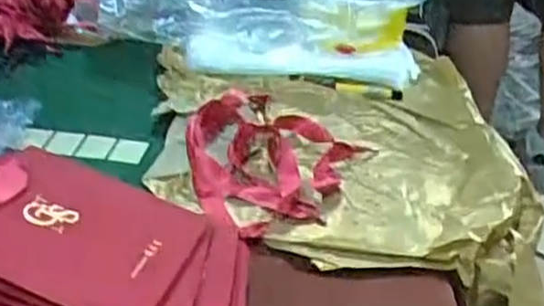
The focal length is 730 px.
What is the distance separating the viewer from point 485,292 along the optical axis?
0.600 m

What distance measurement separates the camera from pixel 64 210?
45.6cm

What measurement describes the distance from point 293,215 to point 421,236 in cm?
10.5

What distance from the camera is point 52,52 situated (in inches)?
32.90

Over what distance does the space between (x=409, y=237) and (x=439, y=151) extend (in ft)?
0.449

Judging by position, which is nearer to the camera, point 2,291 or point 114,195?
point 2,291

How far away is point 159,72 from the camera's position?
0.814 meters

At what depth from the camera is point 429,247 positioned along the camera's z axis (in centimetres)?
57.2

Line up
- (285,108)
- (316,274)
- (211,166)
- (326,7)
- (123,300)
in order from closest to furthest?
(123,300)
(316,274)
(211,166)
(285,108)
(326,7)

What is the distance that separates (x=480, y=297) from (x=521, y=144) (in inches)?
52.06

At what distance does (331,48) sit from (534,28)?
192.2 centimetres

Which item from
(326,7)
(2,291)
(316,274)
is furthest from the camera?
(326,7)

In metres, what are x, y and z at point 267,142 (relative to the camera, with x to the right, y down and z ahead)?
(-0.004, -0.010, 0.683)

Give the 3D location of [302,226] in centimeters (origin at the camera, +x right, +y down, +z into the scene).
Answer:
(2.4, 6.0, 58.4)

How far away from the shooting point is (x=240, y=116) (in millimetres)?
699

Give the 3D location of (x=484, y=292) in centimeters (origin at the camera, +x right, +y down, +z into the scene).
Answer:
(17.6, 11.6, 60.0)

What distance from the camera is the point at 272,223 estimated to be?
58.3 cm

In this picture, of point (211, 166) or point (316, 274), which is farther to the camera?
point (211, 166)

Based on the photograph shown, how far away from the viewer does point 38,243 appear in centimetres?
44.6

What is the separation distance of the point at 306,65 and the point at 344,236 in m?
0.302

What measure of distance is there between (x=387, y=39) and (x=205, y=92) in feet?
0.864

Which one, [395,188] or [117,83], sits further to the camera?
[117,83]

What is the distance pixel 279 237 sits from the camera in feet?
1.878
